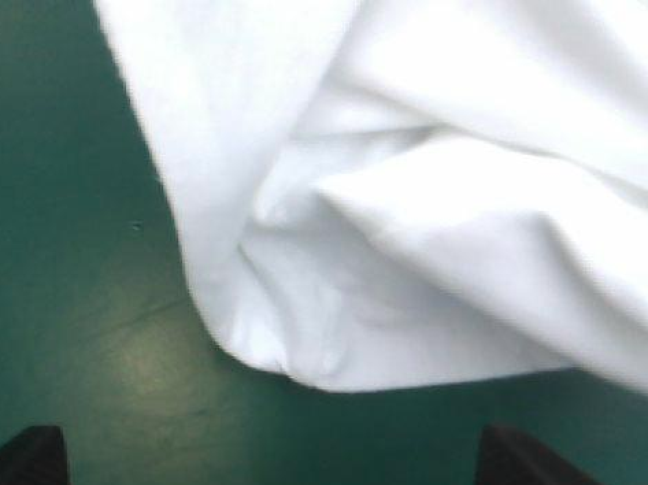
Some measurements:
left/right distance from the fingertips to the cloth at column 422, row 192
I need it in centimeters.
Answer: right by 3cm
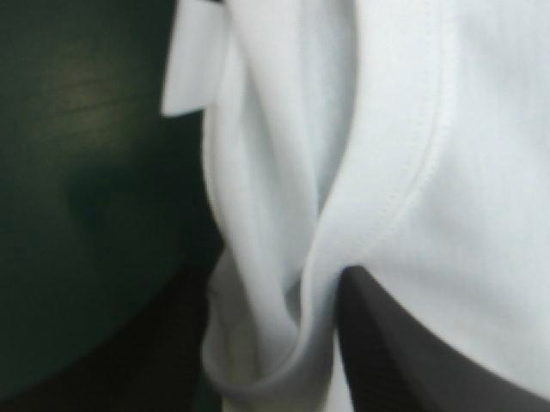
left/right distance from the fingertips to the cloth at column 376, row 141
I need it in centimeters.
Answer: right by 2cm
